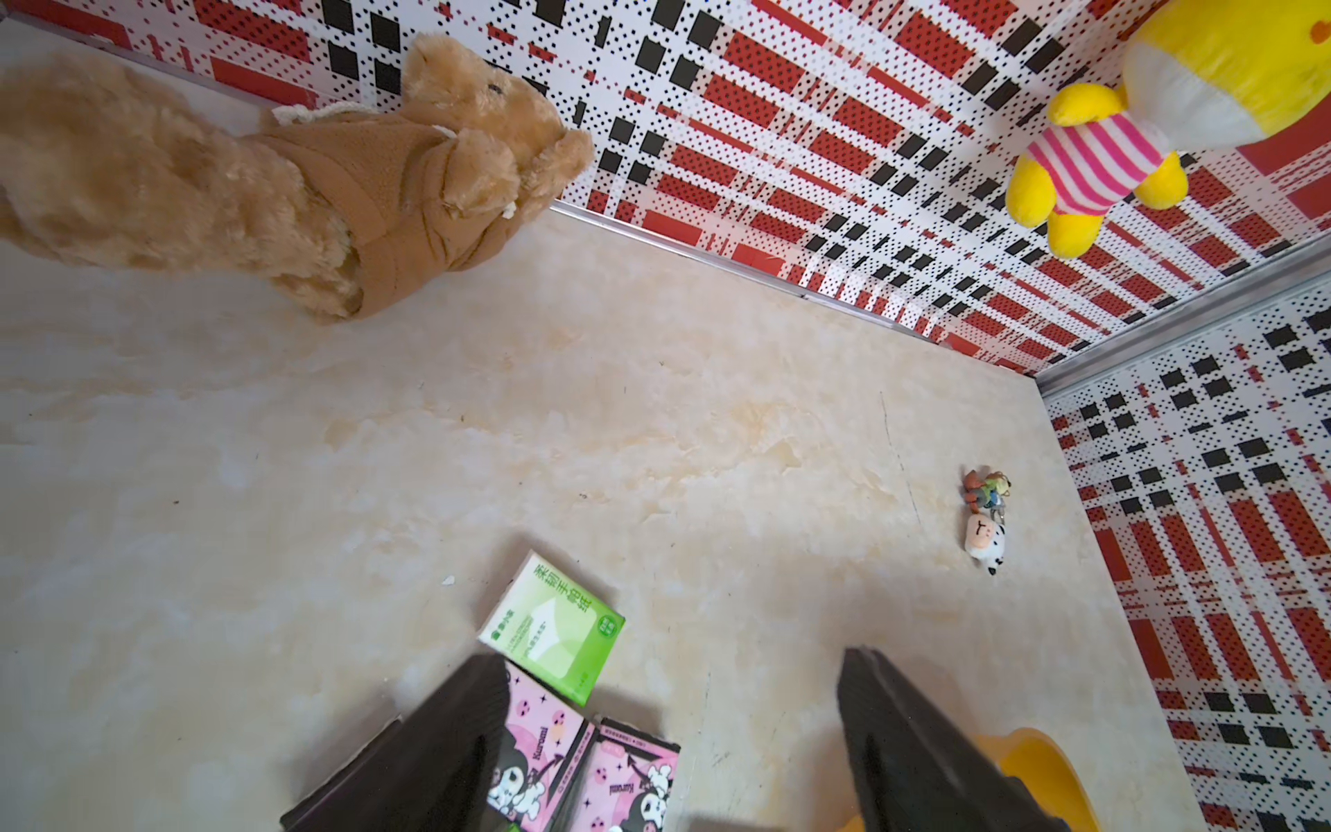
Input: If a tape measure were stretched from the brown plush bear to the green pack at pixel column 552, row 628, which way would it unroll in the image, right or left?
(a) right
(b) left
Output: a
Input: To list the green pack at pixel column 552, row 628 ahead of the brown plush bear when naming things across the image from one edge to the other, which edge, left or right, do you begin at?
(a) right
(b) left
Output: a
